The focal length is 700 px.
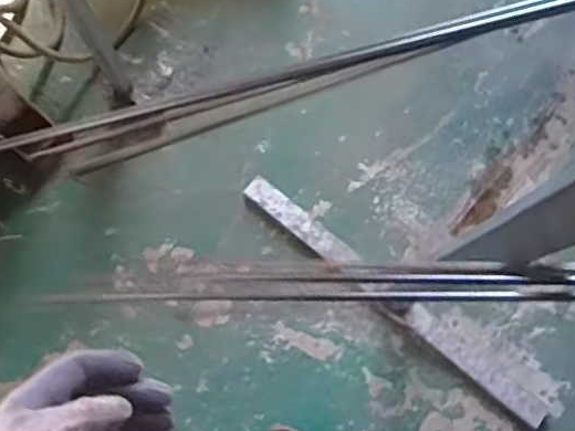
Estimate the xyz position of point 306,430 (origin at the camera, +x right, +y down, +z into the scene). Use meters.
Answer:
(0.041, 0.453, 1.495)

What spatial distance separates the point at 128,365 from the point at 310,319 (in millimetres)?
1000

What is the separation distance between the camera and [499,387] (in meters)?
1.486

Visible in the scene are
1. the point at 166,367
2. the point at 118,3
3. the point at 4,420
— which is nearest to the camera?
the point at 4,420

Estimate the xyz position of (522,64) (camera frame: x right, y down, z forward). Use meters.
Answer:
(0.573, -0.368, 1.690)

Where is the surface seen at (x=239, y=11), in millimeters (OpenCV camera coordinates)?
(-115, -490, 1682)

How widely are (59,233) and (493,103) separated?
1.058m

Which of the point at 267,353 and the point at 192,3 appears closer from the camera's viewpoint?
the point at 267,353

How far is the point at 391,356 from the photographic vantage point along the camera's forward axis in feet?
4.940

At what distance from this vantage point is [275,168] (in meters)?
1.600

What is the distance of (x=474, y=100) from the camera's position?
1609 mm

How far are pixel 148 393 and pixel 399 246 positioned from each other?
1.113 metres

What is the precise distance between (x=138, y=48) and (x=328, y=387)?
903mm

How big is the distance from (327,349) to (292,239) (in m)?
0.250

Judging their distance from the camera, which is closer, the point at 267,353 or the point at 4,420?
the point at 4,420

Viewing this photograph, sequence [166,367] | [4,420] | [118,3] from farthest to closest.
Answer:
1. [118,3]
2. [166,367]
3. [4,420]

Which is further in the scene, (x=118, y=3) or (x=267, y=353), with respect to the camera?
(x=118, y=3)

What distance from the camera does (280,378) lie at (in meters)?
1.502

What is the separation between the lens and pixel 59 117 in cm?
163.0

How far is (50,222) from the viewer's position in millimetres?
1557

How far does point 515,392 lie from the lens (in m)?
1.488

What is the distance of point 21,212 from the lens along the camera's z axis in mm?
1555

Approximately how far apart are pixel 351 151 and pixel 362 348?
442 mm
